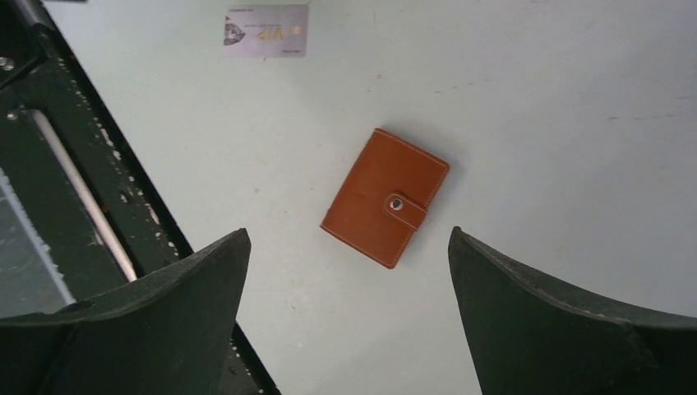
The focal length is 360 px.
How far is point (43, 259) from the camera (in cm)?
36.4
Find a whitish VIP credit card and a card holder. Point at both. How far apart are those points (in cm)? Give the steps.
Whitish VIP credit card: at (265, 28), depth ≈ 35.4 cm
Card holder: at (378, 210), depth ≈ 30.8 cm
Difference in the image plane ≈ 21.2 cm
Depth difference = 35.4 - 30.8 = 4.6 cm
Distance = √(difference in the image plane² + depth difference²) = √(21.2² + 4.6²) = 21.7 cm
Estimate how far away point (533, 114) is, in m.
0.322
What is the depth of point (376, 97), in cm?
33.9
